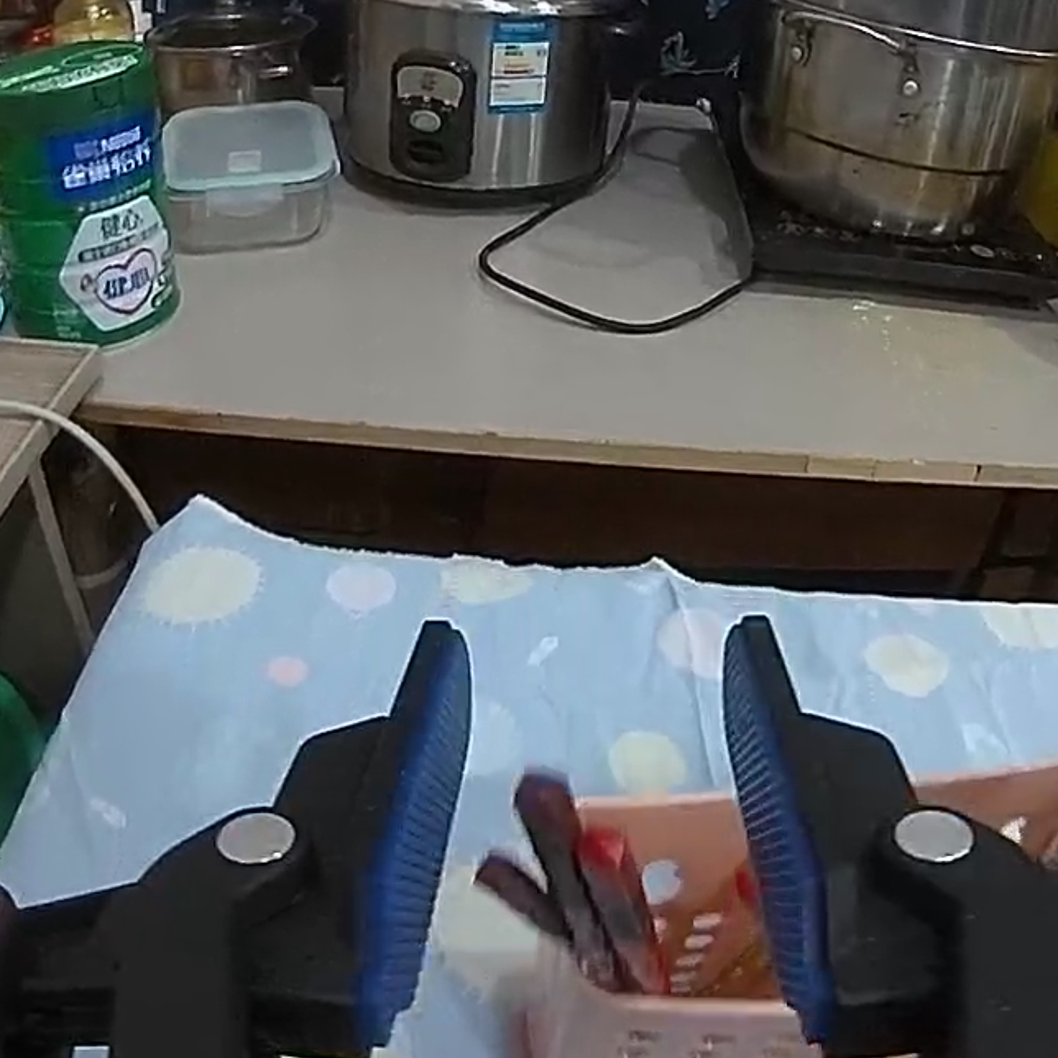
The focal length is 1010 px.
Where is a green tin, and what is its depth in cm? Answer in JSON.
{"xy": [82, 196], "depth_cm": 56.6}
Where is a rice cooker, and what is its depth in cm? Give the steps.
Pixel: (485, 64)
Edges: (345, 44), (610, 44)
Size in the image = 610 - 345 = 265 px
Physical size ≈ 22.1 cm
Distance = focal length * physical size / size in the image = 1010 * 22.1 / 265 = 84.2 cm
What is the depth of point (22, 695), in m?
0.636
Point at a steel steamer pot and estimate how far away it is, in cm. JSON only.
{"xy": [912, 23], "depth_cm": 67.4}
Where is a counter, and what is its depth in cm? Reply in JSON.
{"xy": [756, 385], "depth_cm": 66.2}
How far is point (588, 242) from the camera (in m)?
0.820
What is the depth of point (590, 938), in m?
0.168
